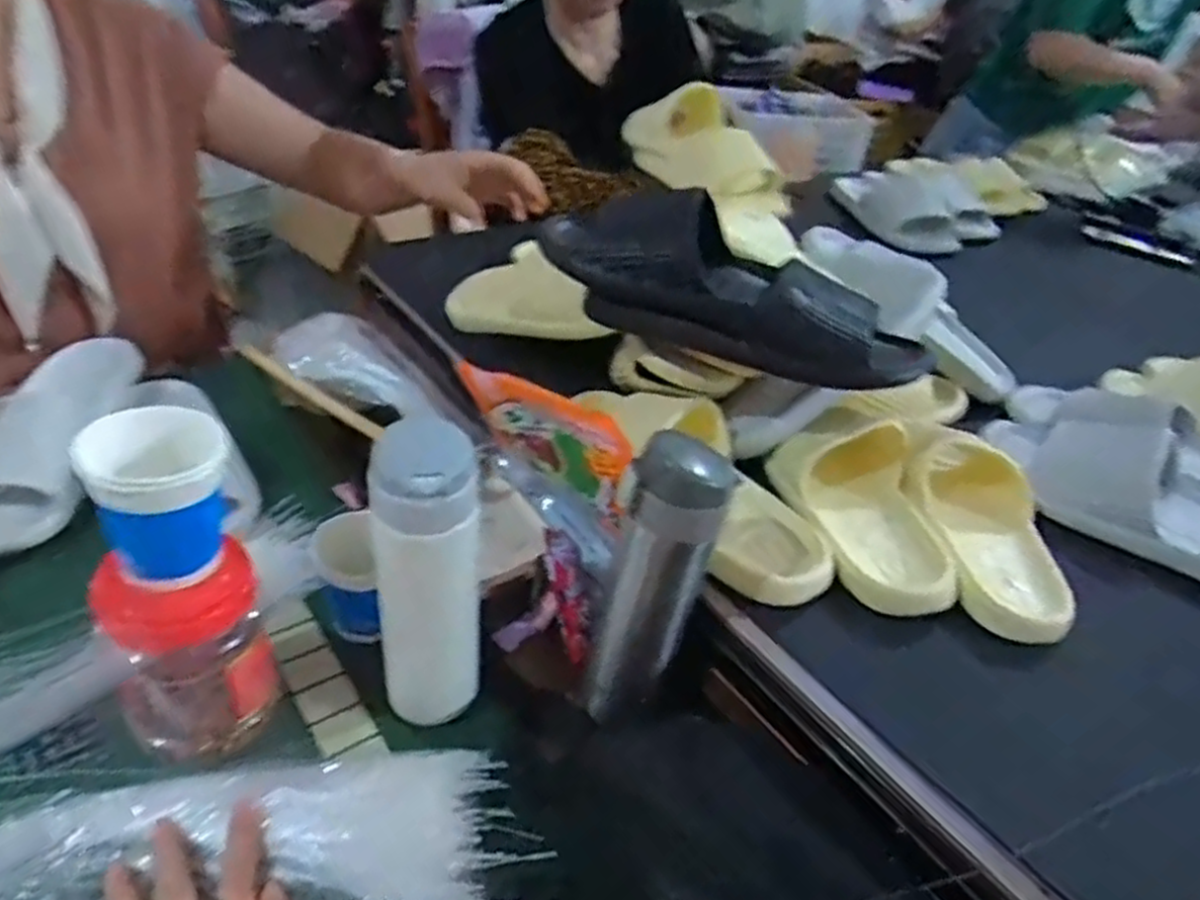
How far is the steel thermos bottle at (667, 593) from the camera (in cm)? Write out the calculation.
Opposite edges: (697, 439), (597, 722)
Real size parallel to the image plane ≈ 20.3 cm
Size in the image = √((697 - 597)² + (722 - 439)²) = 300 px
Focal length ≈ 780 px
Depth = focal length · real size / size in the image = 780 · 20.3 / 300 = 52.8 cm
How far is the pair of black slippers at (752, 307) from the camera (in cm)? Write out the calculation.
Opposite edges: (536, 239), (926, 351)
Real size parallel to the image plane ≈ 31.3 cm
Size in the image = √((926 - 536)² + (351 - 239)²) = 406 px
Depth = focal length · real size / size in the image = 780 · 31.3 / 406 = 60.1 cm
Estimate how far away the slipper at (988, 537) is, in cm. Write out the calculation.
Opposite edges: (937, 429), (1046, 644)
Real size parallel to the image plane ≈ 18.4 cm
Size in the image = √((1046 - 937)² + (644 - 429)²) = 241 px
Depth = focal length · real size / size in the image = 780 · 18.4 / 241 = 59.6 cm
